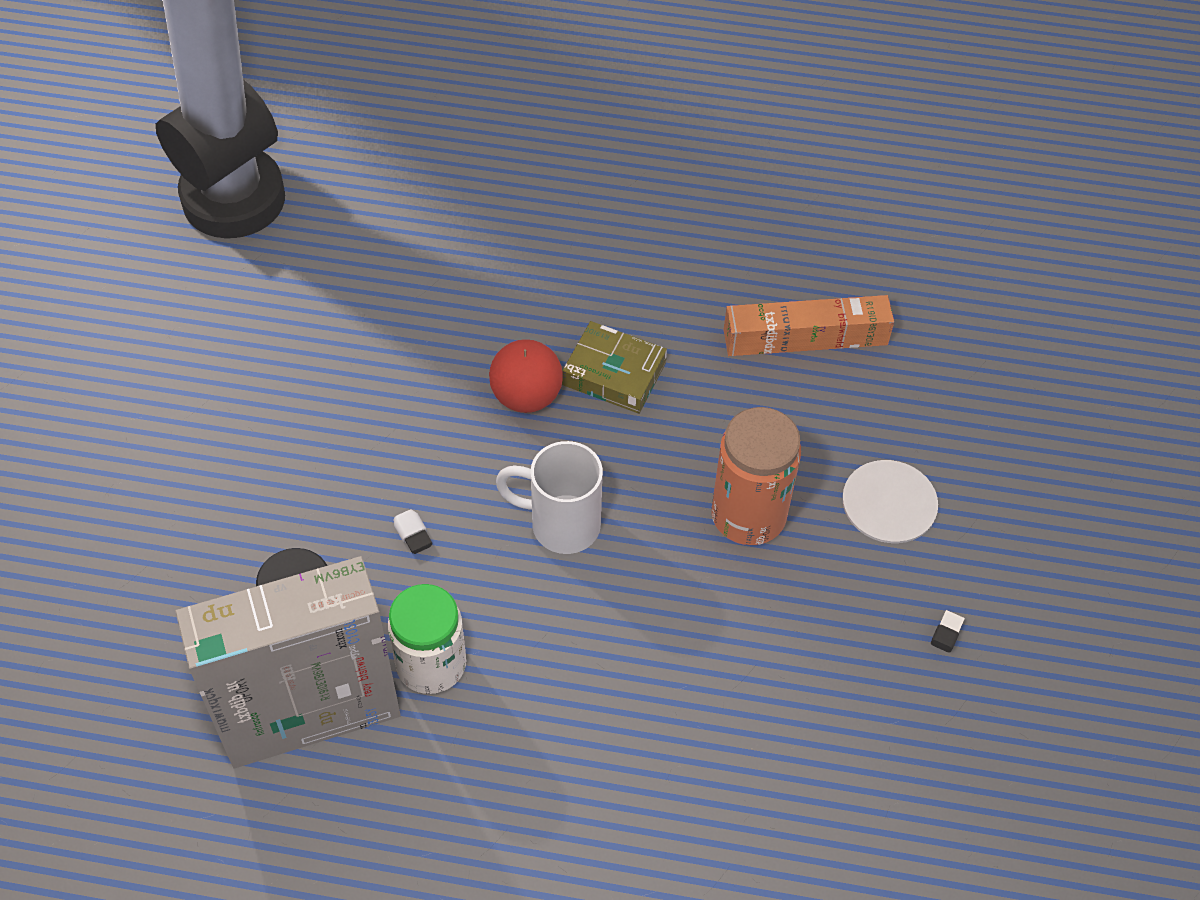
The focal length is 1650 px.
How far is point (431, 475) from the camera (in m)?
1.69
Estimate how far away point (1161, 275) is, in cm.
185.0
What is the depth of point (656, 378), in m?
1.75
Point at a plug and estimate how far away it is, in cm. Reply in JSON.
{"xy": [412, 531], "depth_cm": 163.9}
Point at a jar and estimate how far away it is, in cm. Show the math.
Pixel: (756, 475)
Edges: (717, 469), (794, 482)
Apparent size = √((794 − 717)² + (482 − 469)²) = 78 px
Physical size ≈ 7.4 cm
Distance from the camera = focal length × physical size / apparent size = 1650 × 7.4 / 78 = 156.5 cm
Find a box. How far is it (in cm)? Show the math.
Pixel: (614, 367)
Edges: (573, 351), (655, 382)
Apparent size = √((655 − 573)² + (382 − 351)²) = 88 px
Physical size ≈ 9.3 cm
Distance from the camera = focal length × physical size / apparent size = 1650 × 9.3 / 88 = 174.4 cm
